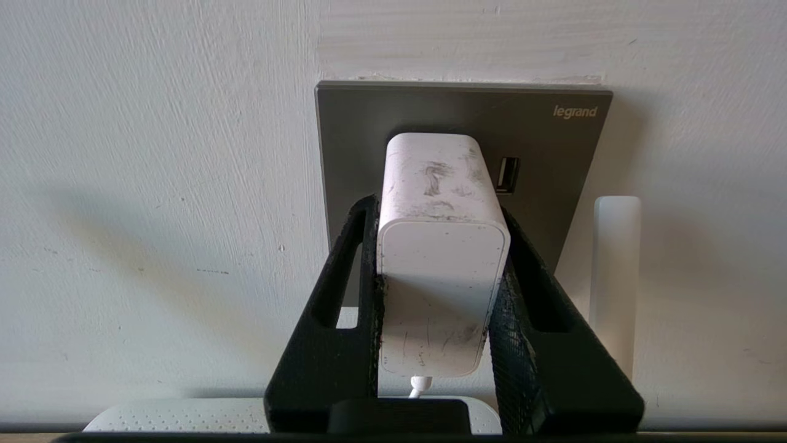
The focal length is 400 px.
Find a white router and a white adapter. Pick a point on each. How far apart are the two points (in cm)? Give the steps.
White router: at (178, 416), depth ≈ 20.1 cm
White adapter: at (440, 247), depth ≈ 9.4 cm
Difference in the image plane ≈ 15.0 cm
Depth difference = 20.1 - 9.4 = 10.7 cm
Straight-line distance = sqrt(difference in the image plane^2 + depth difference^2) = sqrt(15.0^2 + 10.7^2) = 18.4 cm
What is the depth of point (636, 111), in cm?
13.2
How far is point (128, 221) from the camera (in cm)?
15.5
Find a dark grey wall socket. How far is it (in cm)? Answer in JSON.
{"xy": [553, 154], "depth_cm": 13.1}
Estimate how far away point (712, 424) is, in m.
0.239
